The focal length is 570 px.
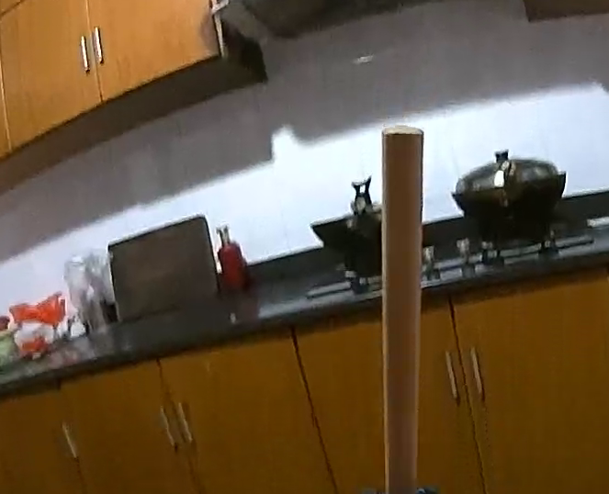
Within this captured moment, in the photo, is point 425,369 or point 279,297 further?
point 279,297

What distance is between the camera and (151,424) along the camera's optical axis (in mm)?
1486

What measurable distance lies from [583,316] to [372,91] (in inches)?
40.44

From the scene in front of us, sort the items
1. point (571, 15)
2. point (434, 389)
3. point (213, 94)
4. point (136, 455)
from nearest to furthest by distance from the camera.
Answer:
point (434, 389), point (136, 455), point (571, 15), point (213, 94)

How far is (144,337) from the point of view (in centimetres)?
159.3

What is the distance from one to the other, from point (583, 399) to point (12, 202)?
7.548 feet

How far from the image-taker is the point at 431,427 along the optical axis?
4.259 feet

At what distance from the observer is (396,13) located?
180.0 cm

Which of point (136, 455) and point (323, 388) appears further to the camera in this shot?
point (136, 455)

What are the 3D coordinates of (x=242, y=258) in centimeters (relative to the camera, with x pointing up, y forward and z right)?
(-3.5, 194.7, -21.4)

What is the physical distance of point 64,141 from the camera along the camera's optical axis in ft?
6.31

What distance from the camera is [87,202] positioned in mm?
2151

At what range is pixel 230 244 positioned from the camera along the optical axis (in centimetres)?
193.2

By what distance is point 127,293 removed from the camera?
2.05 meters

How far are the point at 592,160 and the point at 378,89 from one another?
2.400ft

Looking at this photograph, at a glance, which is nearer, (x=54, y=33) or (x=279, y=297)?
(x=279, y=297)

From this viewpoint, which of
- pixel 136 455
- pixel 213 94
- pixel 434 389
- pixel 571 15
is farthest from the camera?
pixel 213 94

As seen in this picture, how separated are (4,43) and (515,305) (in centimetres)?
190.0

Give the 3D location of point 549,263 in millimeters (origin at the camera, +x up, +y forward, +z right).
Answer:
(-25, 1195, 547)

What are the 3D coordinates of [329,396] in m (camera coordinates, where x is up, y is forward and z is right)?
(-0.362, 1.350, 0.058)

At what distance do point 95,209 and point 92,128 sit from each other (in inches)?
15.01

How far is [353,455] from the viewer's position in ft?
4.43

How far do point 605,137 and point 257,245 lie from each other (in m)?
1.23
